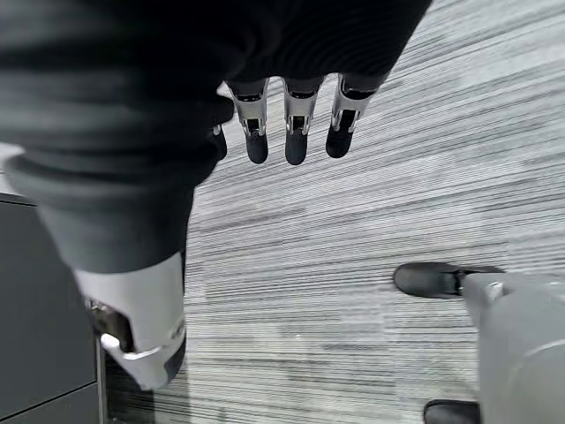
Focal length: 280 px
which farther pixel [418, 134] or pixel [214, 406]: Pixel [214, 406]
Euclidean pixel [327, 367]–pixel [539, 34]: 79.4 cm
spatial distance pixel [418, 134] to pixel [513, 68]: 20.1 cm
